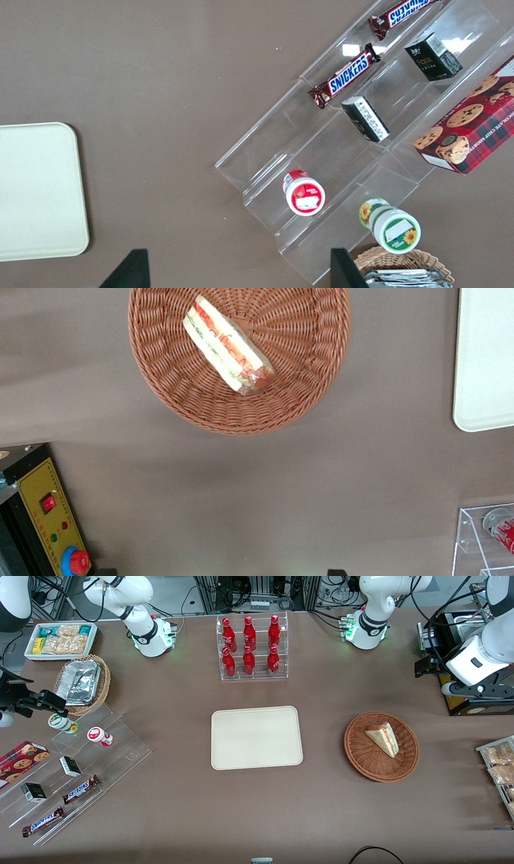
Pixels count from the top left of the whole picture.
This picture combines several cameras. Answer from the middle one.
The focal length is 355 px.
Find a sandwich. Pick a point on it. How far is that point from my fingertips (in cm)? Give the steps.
Where the fingertips would meet: at (225, 574), depth ≈ 16.3 cm
Sandwich: at (228, 346), depth ≈ 43.3 cm
Forward = object depth − fingertip depth = 43.3 − 16.3 = 27.0 cm
Right of the fingertips ≈ -1.6 cm
Down from the fingertips ≈ -19.3 cm
Distance = √(forward² + right² + down²) = √(27.0² + (-1.6)² + (-19.3)²) = 33.2 cm
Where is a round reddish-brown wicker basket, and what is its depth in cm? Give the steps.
Location: (307, 375)
Opposite edges: (130, 336), (349, 336)
Size in the image = 349 − 130 = 219 px
True size ≈ 29.1 cm
Distance = focal length × true size / size in the image = 355 × 29.1 / 219 = 47.2 cm
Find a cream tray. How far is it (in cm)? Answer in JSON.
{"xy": [501, 339], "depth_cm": 51.8}
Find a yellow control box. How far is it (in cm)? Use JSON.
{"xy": [49, 521], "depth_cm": 56.7}
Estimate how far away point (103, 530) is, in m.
0.666
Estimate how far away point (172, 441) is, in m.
0.590
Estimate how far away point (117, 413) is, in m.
0.571
